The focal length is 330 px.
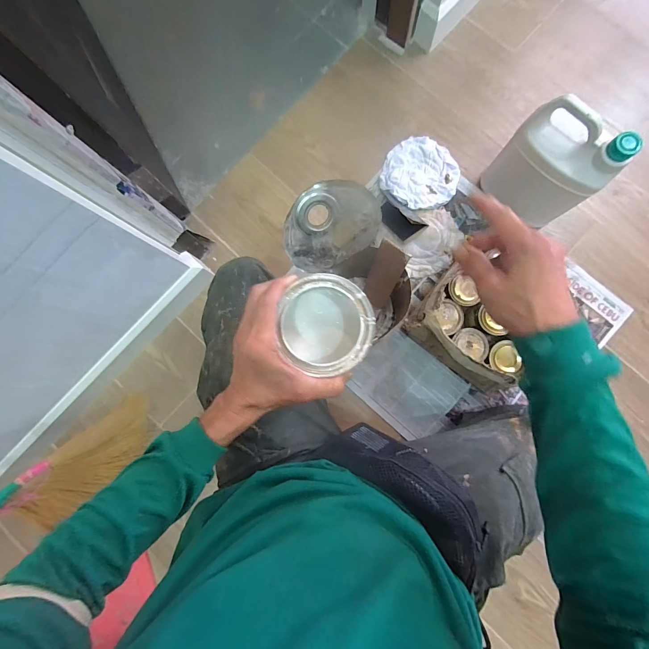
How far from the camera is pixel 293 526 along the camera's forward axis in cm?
31.7

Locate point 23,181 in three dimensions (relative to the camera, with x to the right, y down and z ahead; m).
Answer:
(-0.328, -0.156, 0.356)

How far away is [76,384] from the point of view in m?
0.676

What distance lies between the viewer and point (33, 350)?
0.541 metres

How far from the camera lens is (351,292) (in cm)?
34.1

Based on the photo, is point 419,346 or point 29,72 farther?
point 419,346

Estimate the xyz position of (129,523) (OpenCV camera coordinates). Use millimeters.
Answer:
(-172, 176, 289)

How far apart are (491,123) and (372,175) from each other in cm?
31.0

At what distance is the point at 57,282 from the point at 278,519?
44.7cm

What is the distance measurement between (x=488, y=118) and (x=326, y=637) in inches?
38.66

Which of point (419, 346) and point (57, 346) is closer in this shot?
point (57, 346)

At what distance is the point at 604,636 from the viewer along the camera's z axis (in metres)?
0.234

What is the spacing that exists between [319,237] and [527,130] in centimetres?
43.5

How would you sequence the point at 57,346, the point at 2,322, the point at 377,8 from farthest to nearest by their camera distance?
the point at 377,8, the point at 57,346, the point at 2,322

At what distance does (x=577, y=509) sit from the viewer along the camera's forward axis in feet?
0.845

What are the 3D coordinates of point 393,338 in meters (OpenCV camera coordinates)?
(0.155, 0.031, 0.734)

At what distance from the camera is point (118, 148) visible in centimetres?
54.3

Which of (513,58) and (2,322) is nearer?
(2,322)

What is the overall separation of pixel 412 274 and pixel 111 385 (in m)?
0.736

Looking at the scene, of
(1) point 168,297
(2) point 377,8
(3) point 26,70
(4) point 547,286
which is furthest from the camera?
(2) point 377,8

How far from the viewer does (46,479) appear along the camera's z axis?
0.649m

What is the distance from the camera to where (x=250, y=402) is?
0.320m

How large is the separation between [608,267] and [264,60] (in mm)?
974
